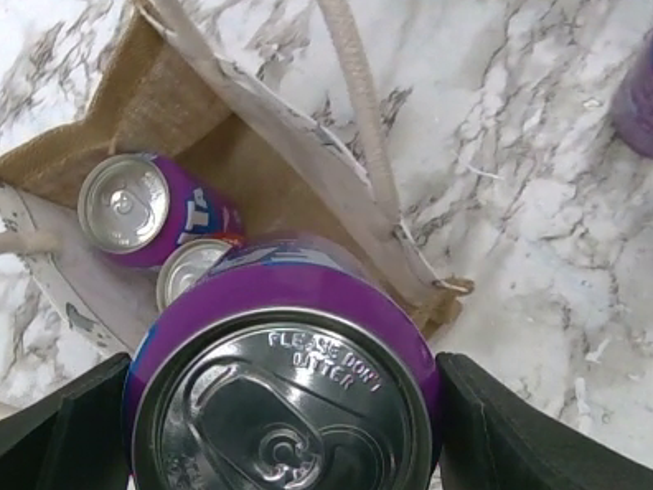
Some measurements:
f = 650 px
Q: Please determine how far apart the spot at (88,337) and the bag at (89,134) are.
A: approx. 10.2 cm
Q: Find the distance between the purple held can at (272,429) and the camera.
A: approx. 9.6 cm
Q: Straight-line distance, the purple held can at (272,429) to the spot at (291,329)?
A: approx. 2.5 cm
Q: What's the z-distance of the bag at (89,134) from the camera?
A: approx. 32.6 cm
